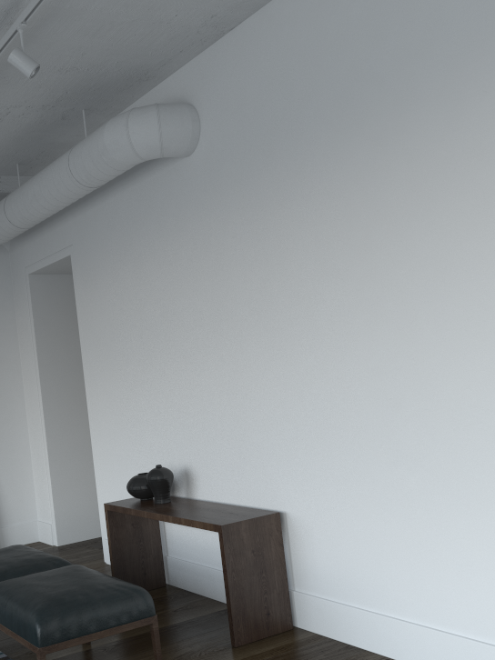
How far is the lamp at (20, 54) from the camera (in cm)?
385.3
